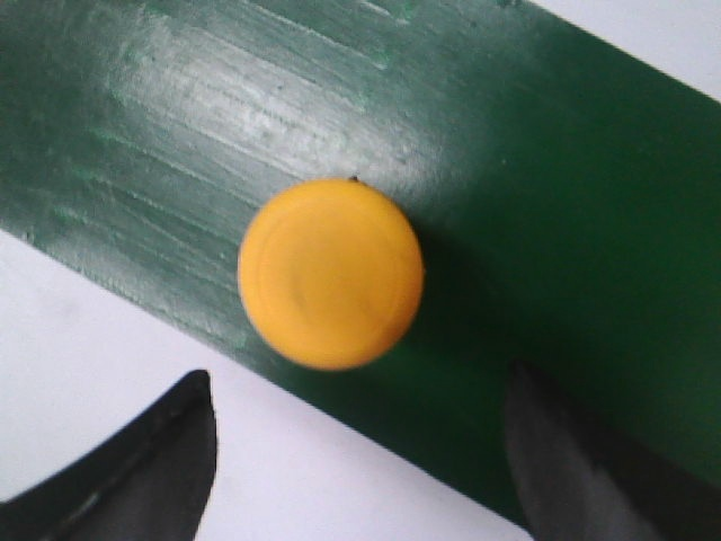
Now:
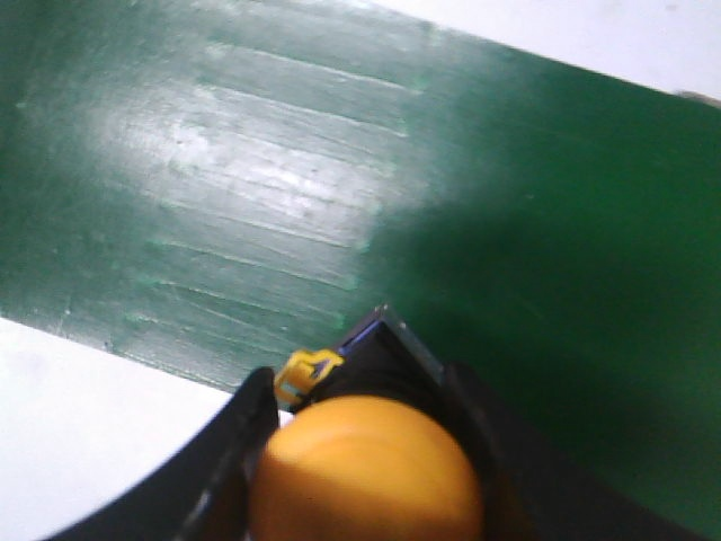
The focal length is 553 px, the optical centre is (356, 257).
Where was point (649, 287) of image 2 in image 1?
out of view
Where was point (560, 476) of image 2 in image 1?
on the gripper
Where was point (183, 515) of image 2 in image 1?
on the gripper
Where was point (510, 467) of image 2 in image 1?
on the gripper
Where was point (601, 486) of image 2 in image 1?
on the gripper
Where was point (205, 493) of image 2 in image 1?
on the gripper
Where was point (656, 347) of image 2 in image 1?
out of view
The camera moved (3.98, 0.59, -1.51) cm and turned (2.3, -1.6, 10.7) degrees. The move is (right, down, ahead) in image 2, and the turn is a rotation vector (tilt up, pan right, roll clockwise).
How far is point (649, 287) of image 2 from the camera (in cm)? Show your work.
Match in image 1: out of view, so can't triangulate
Depth ~ 19.2 cm
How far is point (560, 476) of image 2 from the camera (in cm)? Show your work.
Match in image 1: it moves with the camera, so can't triangulate
Depth ~ 7.3 cm
